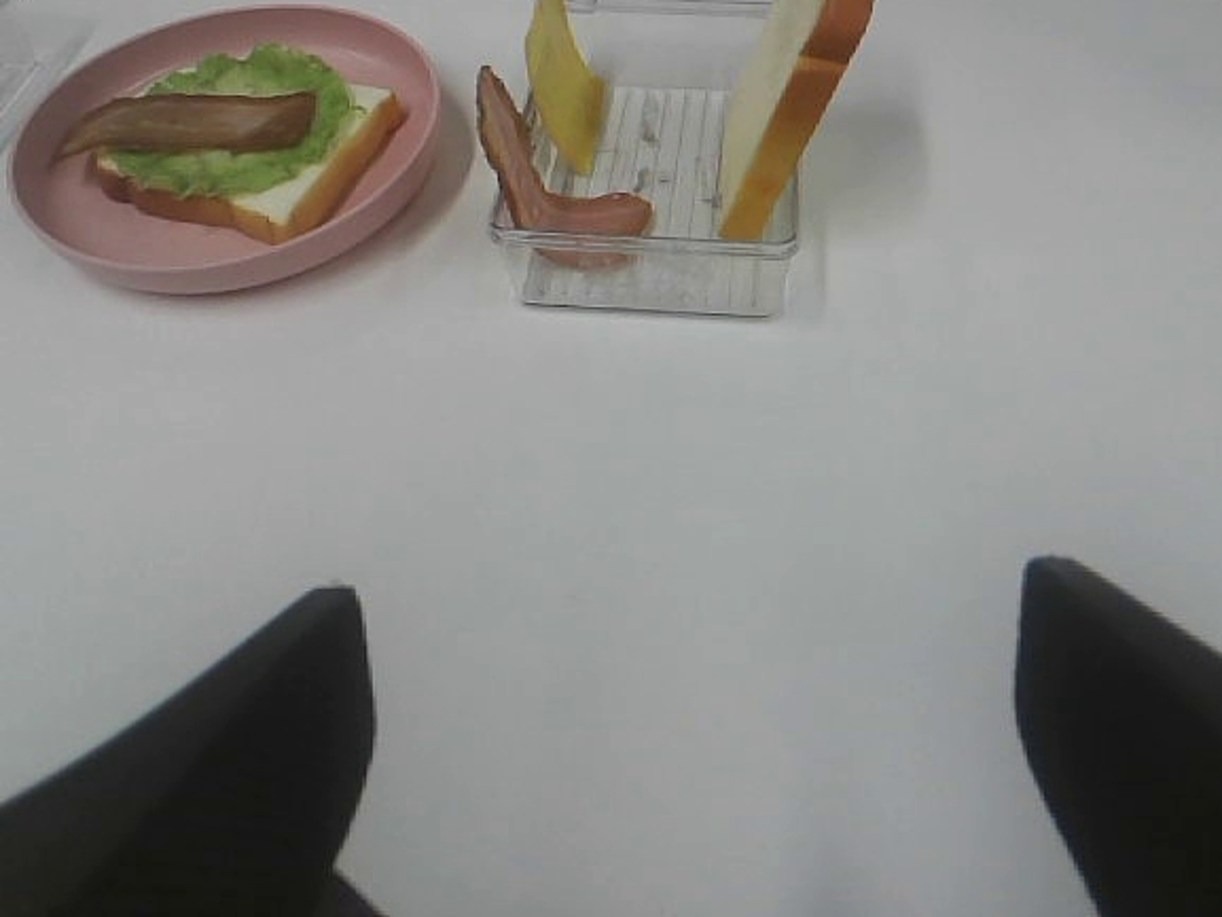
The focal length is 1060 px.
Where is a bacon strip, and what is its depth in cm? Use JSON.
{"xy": [153, 121], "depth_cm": 52.5}
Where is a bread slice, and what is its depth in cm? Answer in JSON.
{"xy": [820, 11], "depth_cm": 42.3}
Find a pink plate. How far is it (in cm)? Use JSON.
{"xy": [130, 248], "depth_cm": 50.3}
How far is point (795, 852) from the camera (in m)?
0.331
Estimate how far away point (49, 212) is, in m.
0.506
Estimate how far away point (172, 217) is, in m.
0.515
